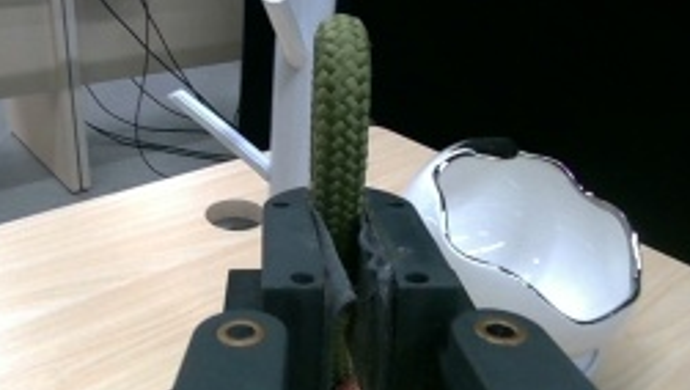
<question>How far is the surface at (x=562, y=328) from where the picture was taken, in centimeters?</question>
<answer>29.2</answer>
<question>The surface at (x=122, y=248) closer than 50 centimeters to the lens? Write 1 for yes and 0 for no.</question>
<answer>1</answer>
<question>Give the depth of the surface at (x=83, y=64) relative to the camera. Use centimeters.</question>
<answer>156.8</answer>
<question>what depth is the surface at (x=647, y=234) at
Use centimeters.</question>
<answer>106.5</answer>
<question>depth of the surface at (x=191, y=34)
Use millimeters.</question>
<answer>1738</answer>
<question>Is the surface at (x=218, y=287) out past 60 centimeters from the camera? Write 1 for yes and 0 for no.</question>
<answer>0</answer>
